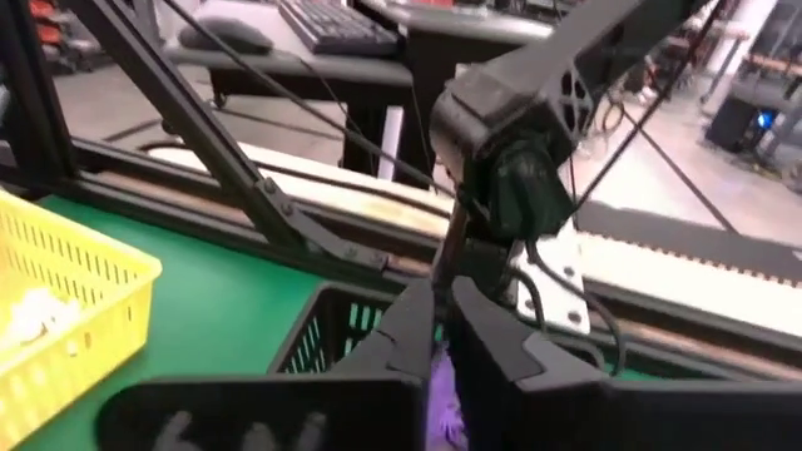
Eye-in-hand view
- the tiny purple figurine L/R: right
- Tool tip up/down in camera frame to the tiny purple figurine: down
